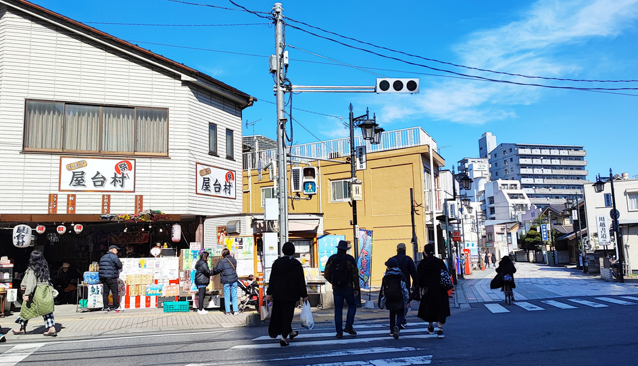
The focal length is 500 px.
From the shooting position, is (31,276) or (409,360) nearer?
(409,360)

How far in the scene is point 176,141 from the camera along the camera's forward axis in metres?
16.8

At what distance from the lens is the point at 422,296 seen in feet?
32.4

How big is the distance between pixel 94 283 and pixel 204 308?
11.3 feet

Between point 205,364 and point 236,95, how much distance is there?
524 inches

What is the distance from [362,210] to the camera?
2936cm

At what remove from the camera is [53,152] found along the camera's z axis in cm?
1531

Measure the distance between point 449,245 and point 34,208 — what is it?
17.4 m

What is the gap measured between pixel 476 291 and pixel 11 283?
18.1 metres

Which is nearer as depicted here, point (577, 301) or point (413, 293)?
point (413, 293)

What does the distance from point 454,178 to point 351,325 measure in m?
23.9

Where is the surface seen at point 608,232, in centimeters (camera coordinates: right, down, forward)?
(2173, 370, 3757)

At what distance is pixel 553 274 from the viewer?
122 ft

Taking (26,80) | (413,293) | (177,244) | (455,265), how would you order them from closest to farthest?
(413,293) → (26,80) → (177,244) → (455,265)

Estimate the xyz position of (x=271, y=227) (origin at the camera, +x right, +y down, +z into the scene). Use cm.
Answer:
(-150, 140, 1577)

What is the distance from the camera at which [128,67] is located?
16597 millimetres

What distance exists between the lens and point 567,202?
68.1 metres

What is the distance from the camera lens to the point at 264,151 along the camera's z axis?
101ft

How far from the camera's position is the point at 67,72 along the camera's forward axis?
51.9 ft

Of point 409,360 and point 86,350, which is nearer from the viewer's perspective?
point 409,360

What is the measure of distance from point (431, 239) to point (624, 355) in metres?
22.6

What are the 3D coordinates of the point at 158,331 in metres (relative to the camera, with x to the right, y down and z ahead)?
(-3.52, 3.24, 10.96)

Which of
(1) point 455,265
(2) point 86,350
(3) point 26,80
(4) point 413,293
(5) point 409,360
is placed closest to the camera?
(5) point 409,360
